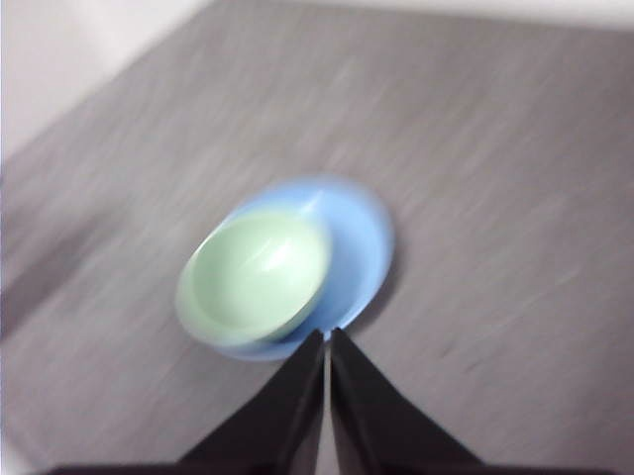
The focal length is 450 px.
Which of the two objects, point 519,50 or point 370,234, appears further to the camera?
point 519,50

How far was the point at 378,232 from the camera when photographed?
0.444 metres

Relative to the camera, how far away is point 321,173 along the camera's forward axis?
553 mm

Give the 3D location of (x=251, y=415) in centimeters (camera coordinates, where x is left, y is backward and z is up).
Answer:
(1.3, -7.9, -3.2)

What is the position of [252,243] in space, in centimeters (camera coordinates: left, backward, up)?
(7.5, -46.1, -0.8)

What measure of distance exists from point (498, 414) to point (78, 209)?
0.553 meters

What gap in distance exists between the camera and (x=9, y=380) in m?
0.446

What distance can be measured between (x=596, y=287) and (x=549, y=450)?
150 millimetres

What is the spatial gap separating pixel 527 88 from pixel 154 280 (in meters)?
0.514

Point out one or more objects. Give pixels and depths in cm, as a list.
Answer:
- green bowl [256,275]: 46.1 cm

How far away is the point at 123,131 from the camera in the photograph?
0.696 m

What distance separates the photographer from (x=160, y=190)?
58.9 centimetres

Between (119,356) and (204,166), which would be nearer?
(119,356)

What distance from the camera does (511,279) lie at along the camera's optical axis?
1.345 ft

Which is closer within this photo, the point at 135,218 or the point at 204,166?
the point at 135,218

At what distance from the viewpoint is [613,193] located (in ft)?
1.471

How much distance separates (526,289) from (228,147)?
0.420m

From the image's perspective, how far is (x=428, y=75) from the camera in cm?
63.6
